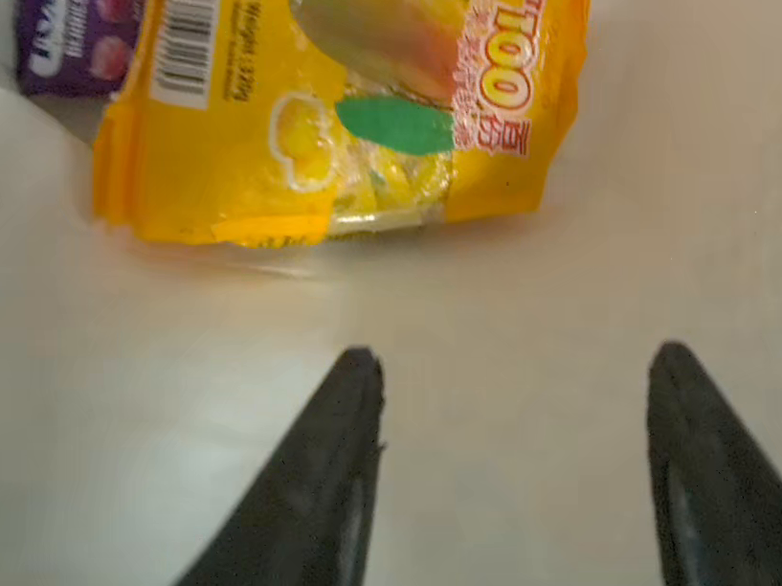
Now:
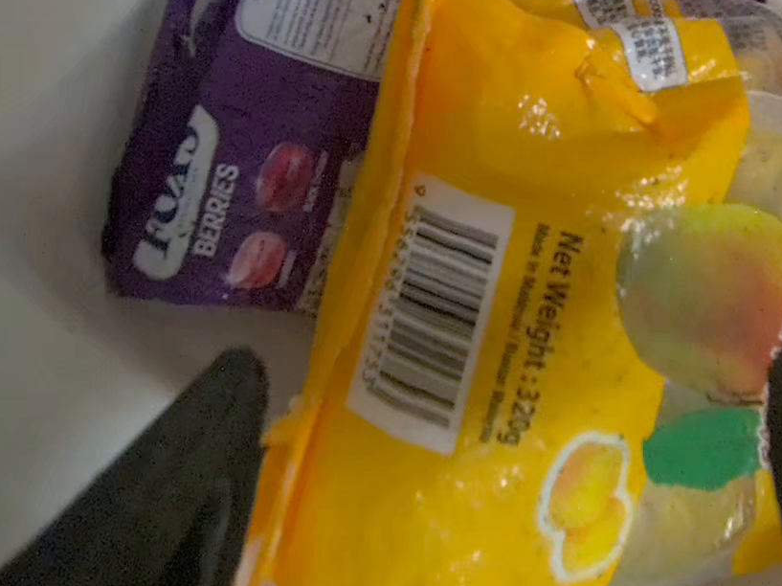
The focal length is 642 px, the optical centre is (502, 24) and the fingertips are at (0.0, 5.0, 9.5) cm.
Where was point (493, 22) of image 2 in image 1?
out of view
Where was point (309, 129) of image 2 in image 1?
out of view
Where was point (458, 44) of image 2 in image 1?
out of view
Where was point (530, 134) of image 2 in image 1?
out of view
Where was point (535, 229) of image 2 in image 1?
out of view
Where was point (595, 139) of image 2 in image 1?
out of view
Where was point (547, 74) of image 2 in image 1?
out of view
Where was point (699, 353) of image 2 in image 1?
[376, 59]
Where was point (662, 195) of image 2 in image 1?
out of view
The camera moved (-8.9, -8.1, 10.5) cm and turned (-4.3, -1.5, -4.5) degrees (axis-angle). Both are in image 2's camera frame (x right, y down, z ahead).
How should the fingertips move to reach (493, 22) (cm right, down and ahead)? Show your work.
Match in image 1: out of view, so can't triangulate
Depth by eye ≈ 13.2 cm
Right of the camera = (x - centre x) × depth / focal length = (493 - 502) × 13.2 / 642 = -0.2 cm
Down from the camera = (y - centre y) × depth / focal length = (22 - 24) × 13.2 / 642 = 0.0 cm
From the fingertips = (right, down, depth) - fingertips = (-0.2, 0.0, 13.2) - (0.0, 5.0, 9.5) = (-0.2, -5.0, 3.7) cm
Would the fingertips close on that exact spot? no
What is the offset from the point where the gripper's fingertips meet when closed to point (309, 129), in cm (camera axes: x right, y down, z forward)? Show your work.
Match in image 1: out of view, so can't triangulate
Depth by eye ≈ 15.9 cm
Right of the camera ≈ -4.8 cm
Down from the camera ≈ 2.4 cm
From the fingertips = (right, down, depth) - fingertips = (-4.8, 2.4, 15.9) - (0.0, 5.0, 9.5) = (-4.8, -2.6, 6.4) cm
Would the fingertips close on that exact spot? no
